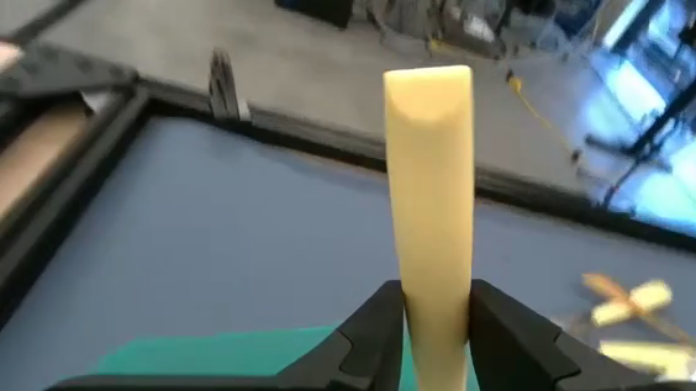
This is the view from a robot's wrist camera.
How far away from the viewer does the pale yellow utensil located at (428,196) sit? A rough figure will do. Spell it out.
Three inches.
